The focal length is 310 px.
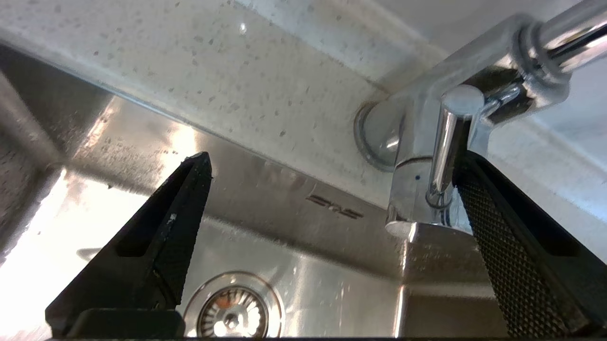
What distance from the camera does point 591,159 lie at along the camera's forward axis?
25.3 cm

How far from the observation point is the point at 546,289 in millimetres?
70

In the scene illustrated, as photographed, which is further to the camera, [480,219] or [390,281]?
[390,281]

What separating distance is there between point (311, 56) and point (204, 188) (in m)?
0.139

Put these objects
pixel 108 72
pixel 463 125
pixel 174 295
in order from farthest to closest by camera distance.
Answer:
pixel 108 72, pixel 463 125, pixel 174 295

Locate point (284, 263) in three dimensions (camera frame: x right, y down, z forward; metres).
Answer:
(-0.024, 0.110, 0.385)

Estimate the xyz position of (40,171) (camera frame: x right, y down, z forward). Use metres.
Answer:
(-0.257, -0.003, 0.299)

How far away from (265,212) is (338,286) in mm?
178

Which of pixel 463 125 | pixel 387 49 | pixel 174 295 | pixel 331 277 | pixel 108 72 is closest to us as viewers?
pixel 174 295

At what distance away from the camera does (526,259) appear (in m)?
0.076

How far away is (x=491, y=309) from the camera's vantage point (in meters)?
0.328

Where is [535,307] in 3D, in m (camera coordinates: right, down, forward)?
(0.056, 0.032, 0.074)

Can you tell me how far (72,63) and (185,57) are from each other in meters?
0.052

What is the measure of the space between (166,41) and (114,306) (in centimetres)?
14.8

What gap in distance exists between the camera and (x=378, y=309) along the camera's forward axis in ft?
1.390

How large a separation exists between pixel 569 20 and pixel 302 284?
35.5 cm

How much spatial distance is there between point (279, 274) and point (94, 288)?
1.085 ft

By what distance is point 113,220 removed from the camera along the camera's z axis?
32.3cm

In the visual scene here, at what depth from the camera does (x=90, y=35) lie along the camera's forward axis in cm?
15.1

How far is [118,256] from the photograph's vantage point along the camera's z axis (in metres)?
0.073

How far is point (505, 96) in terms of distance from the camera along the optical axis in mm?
132

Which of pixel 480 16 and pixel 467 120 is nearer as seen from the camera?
pixel 467 120
